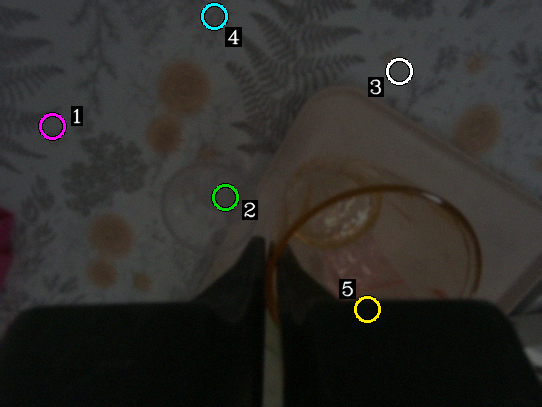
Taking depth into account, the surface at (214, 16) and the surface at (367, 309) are 25.8 centimetres apart.
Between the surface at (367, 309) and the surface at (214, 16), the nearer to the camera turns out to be the surface at (367, 309).
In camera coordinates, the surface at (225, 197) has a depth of 28.5 centimetres.
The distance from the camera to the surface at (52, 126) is 26.6 centimetres.
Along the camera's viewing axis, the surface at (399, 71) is 25.4 centimetres out.
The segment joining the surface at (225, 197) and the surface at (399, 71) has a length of 17.1 centimetres.
